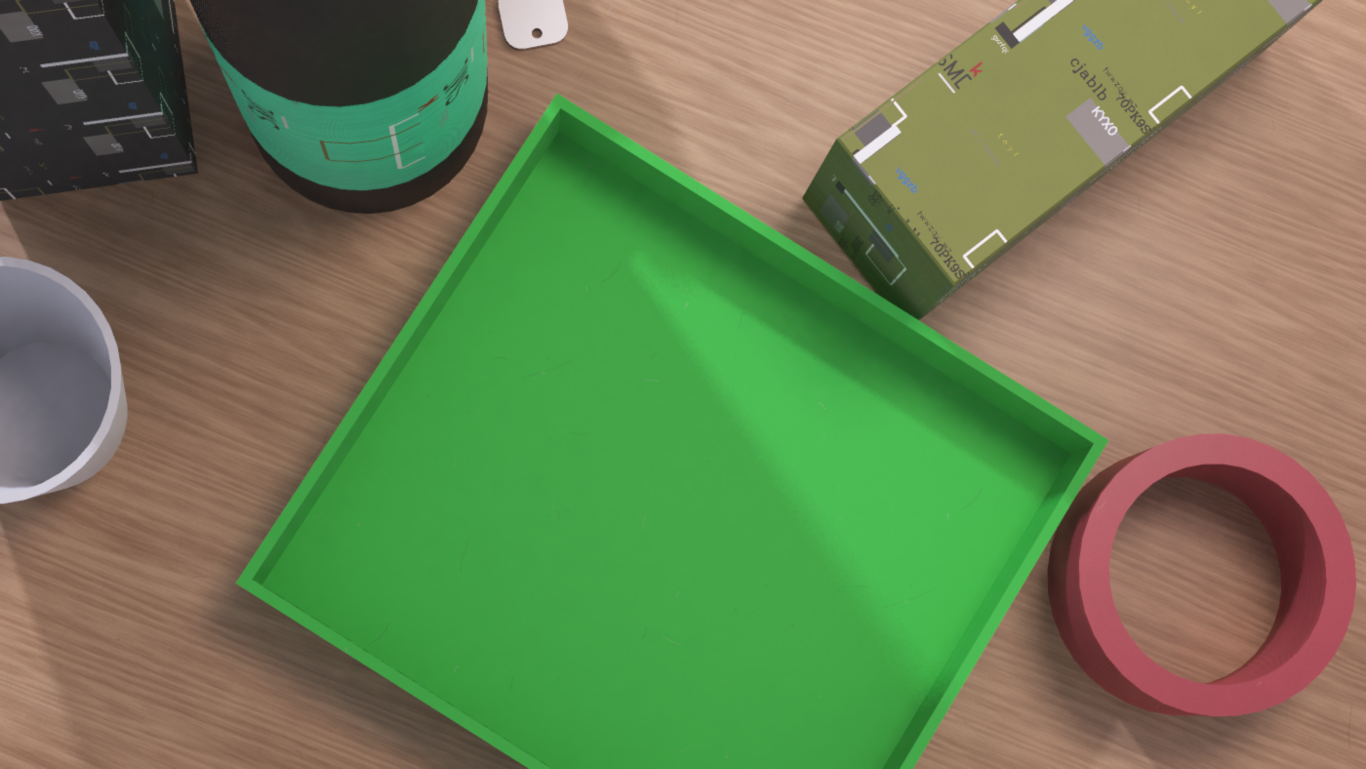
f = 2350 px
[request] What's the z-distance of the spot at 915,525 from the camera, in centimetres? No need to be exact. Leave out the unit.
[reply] 85
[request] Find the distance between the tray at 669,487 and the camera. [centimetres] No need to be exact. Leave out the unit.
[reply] 84
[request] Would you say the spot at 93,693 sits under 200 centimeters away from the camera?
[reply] yes
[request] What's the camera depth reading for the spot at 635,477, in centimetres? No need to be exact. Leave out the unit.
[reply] 84
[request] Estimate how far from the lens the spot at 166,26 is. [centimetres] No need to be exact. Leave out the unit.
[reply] 81
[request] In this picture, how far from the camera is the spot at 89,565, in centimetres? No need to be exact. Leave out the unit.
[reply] 83
